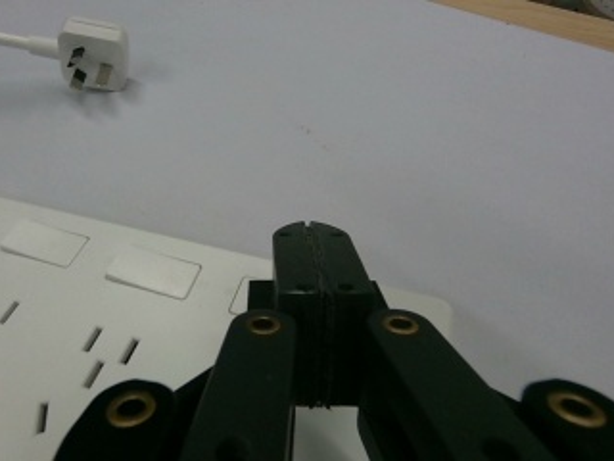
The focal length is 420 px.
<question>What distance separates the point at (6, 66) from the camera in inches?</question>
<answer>Approximately 10.5 inches.</answer>
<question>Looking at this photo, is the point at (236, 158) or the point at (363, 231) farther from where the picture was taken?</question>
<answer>The point at (236, 158).</answer>
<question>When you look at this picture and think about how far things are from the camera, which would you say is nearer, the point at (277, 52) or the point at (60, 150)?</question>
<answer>The point at (60, 150).</answer>
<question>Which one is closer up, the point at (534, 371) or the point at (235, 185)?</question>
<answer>The point at (534, 371).</answer>
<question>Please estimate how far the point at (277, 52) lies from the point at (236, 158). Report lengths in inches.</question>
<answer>Approximately 4.1 inches.</answer>
